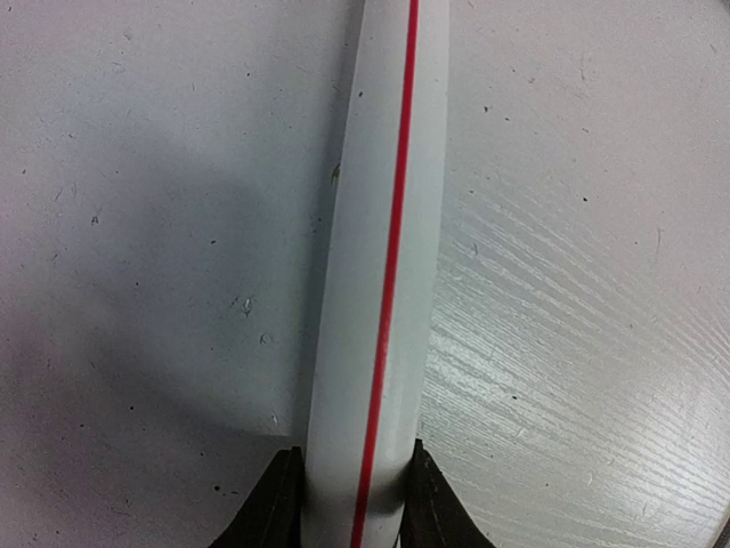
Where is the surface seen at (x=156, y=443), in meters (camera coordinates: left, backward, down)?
(0.056, -0.092, 0.050)

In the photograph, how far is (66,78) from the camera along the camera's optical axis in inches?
3.90

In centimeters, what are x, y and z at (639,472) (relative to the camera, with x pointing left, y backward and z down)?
(-10.3, -10.1, 7.5)

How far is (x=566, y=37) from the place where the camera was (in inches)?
4.55

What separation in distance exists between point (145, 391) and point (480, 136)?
0.121m

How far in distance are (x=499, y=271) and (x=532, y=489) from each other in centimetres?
6.9

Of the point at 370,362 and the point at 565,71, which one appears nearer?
the point at 370,362

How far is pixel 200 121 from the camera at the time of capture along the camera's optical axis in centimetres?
10.1

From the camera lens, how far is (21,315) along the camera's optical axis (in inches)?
3.59

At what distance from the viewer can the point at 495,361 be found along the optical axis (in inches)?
3.98

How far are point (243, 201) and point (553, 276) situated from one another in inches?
3.59

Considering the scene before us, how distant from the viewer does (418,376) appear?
92mm

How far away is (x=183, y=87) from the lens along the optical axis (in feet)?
0.334

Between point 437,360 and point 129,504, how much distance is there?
4.03 inches

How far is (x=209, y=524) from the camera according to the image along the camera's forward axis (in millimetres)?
90

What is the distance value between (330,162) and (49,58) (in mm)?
118

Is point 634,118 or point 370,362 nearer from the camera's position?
point 370,362

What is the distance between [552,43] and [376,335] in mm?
122

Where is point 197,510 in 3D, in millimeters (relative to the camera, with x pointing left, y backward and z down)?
(45, -91, 70)

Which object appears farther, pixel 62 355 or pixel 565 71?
pixel 565 71

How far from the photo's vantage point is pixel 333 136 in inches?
4.09
